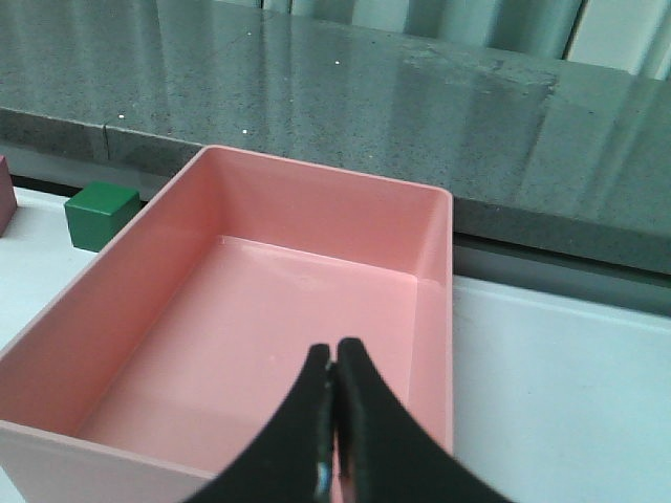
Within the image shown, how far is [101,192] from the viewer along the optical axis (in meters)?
0.509

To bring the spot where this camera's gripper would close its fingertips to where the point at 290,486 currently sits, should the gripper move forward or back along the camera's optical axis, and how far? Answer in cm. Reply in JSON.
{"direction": "back", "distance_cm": 5.3}

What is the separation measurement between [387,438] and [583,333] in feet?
1.605

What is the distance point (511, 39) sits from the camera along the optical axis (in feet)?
3.353

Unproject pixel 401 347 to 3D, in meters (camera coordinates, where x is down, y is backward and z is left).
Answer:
(0.094, -0.448, -0.060)

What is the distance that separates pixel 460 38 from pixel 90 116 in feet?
2.489

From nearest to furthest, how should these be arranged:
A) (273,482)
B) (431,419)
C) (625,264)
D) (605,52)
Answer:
(273,482) < (431,419) < (625,264) < (605,52)

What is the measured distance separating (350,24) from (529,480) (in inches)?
35.82

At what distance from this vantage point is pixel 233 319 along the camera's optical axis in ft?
1.474

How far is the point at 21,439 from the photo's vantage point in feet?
0.806

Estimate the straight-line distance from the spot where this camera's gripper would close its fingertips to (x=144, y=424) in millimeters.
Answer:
290

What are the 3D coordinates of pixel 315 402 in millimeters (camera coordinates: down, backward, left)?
(27, -86, 3)

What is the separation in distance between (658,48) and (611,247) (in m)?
0.672

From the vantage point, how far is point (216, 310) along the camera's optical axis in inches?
17.91

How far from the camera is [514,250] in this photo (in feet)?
1.742

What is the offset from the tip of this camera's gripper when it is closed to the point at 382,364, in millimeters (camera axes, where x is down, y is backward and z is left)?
(72, -313, -39)

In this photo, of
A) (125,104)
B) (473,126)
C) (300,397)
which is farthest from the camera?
(473,126)

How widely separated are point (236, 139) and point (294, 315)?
0.198m

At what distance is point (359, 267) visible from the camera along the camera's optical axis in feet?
1.749

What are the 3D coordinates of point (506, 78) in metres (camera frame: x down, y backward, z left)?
(-0.266, -0.858, -0.289)

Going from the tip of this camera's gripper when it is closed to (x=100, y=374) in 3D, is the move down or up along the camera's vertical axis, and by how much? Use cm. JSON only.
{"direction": "down", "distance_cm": 6.2}

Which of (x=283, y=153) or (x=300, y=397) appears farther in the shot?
(x=283, y=153)

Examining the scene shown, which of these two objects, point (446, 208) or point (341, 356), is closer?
point (341, 356)

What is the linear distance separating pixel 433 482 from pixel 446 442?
8.88 inches

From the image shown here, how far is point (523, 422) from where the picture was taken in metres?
0.407

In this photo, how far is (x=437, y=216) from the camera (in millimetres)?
484
